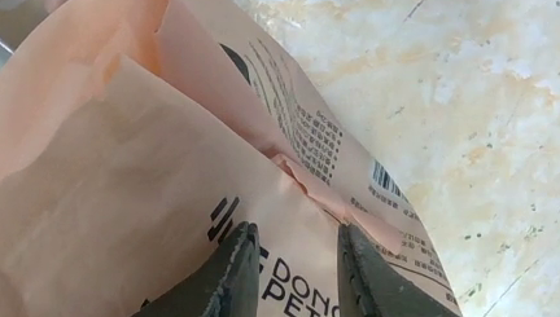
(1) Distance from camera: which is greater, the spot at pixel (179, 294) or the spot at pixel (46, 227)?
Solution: the spot at pixel (46, 227)
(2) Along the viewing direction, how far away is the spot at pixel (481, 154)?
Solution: About 13.7 inches from the camera.
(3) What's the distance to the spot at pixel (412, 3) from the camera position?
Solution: Around 11.2 inches.
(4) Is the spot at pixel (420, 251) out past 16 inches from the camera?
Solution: No.
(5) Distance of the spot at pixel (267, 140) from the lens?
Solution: I'd estimate 7.3 inches.
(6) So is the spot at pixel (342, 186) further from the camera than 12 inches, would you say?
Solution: No.
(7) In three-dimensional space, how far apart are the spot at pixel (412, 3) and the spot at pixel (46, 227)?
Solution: I'd say 8.5 inches.
